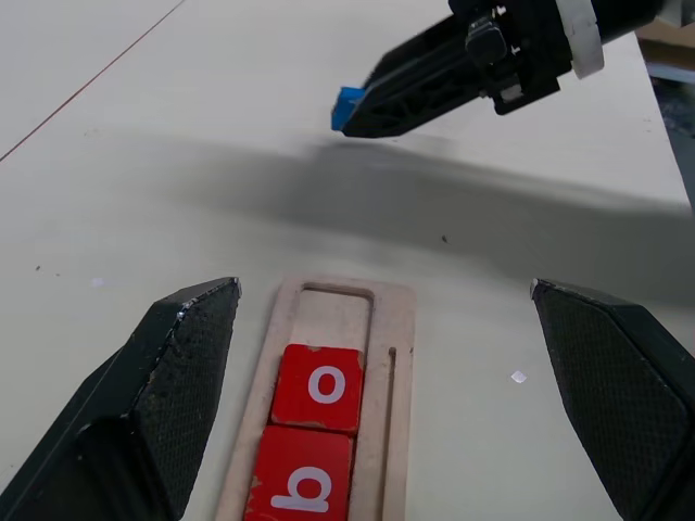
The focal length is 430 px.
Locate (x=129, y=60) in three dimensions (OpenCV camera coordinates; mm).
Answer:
(-142, -132, 276)

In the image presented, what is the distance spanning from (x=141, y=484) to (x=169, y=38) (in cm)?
31.6

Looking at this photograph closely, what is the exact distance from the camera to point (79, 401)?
60 millimetres

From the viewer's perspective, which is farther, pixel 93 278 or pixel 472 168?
pixel 472 168

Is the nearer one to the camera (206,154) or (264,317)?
(264,317)

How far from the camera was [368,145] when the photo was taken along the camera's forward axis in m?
0.243

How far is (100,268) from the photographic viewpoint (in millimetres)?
180

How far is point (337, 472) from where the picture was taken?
0.141 metres

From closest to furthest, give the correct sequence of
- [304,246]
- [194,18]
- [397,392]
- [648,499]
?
[648,499], [397,392], [304,246], [194,18]

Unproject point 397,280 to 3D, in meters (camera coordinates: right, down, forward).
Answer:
(0.023, 0.008, 0.192)

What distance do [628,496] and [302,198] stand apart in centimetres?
17.6

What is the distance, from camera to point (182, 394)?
71 mm

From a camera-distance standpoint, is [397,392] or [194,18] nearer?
[397,392]

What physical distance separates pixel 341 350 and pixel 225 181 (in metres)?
0.108

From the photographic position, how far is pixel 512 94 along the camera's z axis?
18.1 centimetres

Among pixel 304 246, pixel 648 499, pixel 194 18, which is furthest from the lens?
pixel 194 18

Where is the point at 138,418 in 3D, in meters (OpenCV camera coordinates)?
(-0.029, 0.022, 0.059)

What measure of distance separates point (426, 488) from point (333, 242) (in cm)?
10.8

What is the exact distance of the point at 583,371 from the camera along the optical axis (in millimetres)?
81

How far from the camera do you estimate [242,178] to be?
8.62 inches

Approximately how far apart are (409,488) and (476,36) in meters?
0.163

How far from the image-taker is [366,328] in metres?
0.177
